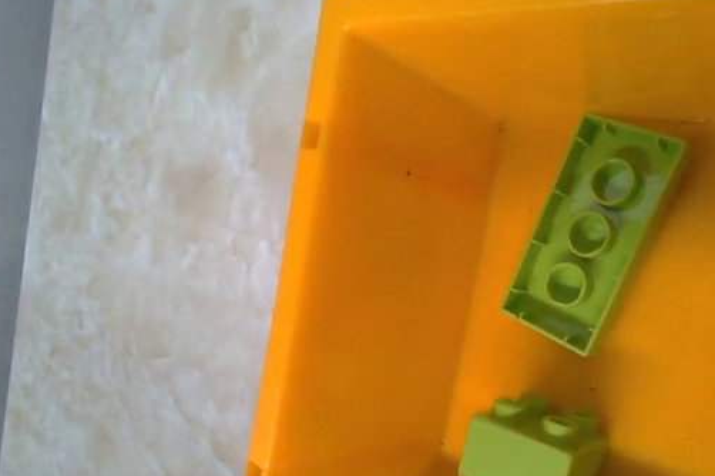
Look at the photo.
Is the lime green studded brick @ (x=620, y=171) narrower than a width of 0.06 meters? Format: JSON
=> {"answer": true}
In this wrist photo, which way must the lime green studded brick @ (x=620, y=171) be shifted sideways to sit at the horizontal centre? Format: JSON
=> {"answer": "left"}
